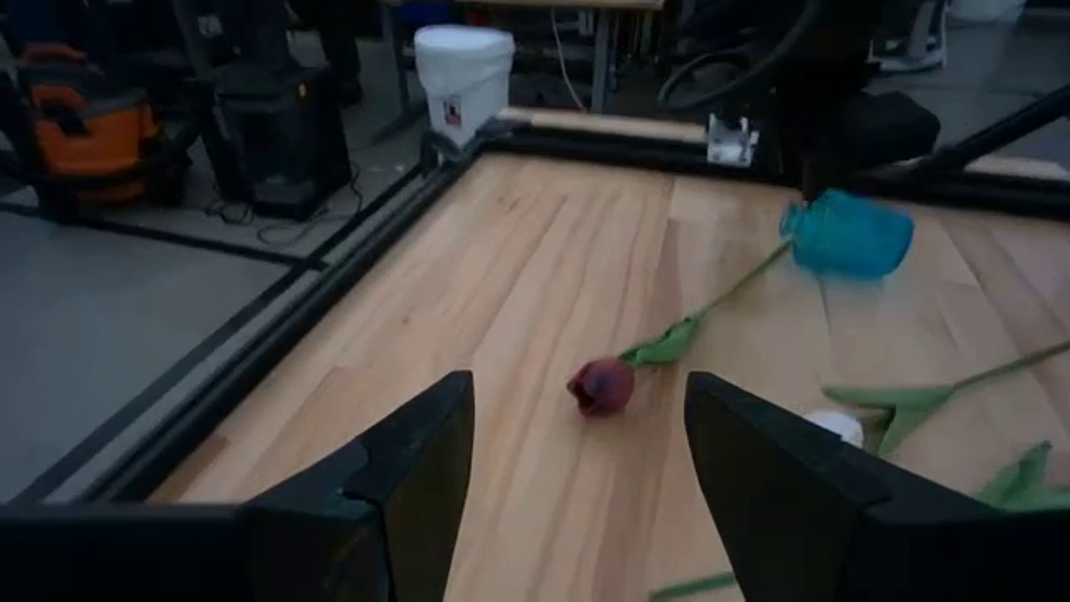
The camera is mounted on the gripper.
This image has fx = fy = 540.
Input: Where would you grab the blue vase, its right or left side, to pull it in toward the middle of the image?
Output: left
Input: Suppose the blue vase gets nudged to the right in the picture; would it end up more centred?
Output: no
